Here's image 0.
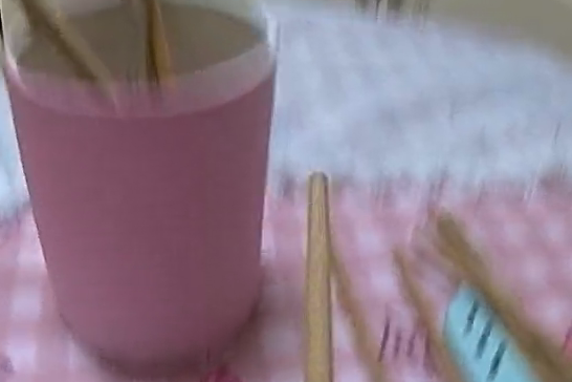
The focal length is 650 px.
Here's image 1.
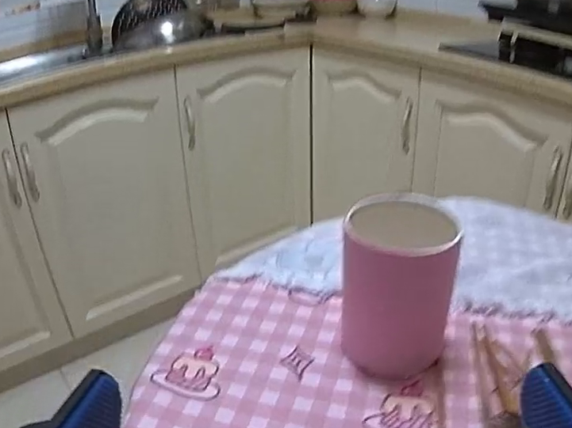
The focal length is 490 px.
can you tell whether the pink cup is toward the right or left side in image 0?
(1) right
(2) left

2

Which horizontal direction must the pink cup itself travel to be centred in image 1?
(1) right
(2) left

2

